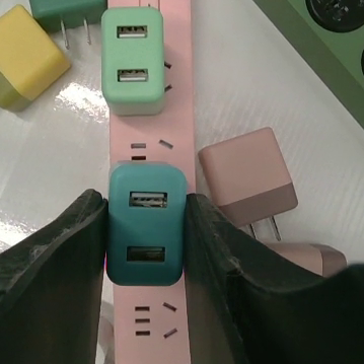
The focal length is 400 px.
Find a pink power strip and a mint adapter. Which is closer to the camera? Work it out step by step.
Pink power strip: pixel (147, 131), depth ≈ 20.5 cm
Mint adapter: pixel (134, 61), depth ≈ 16.0 cm
Depths: 16.0 < 20.5
Closer: mint adapter
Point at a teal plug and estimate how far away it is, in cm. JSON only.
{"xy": [147, 237], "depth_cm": 12.9}
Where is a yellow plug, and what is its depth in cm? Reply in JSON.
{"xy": [14, 61], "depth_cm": 20.8}
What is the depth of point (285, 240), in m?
0.231
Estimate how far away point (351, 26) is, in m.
0.206
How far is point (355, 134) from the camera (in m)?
0.234
